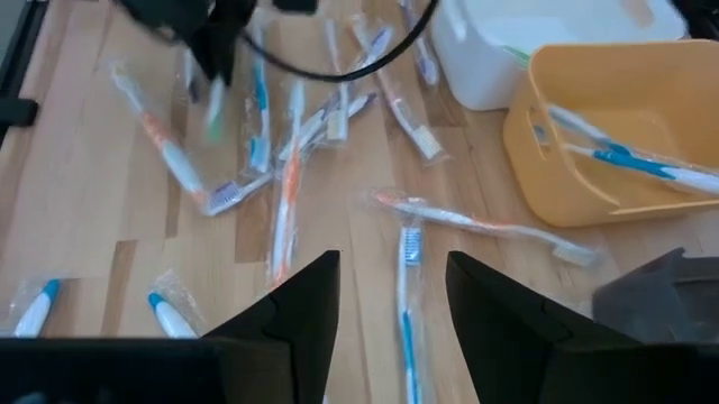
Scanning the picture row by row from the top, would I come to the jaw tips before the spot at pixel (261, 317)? Yes.
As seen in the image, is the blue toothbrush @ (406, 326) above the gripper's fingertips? No.
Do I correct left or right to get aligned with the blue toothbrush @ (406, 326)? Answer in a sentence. Aligning the TCP with the blue toothbrush @ (406, 326) requires a shift to the right.
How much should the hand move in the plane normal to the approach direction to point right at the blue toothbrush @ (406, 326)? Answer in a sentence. To line the gripper up with the blue toothbrush @ (406, 326) in its own frame, it should move 0.9 in right and 4.7 in down.
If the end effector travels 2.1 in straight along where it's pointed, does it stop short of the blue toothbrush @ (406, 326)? Yes.
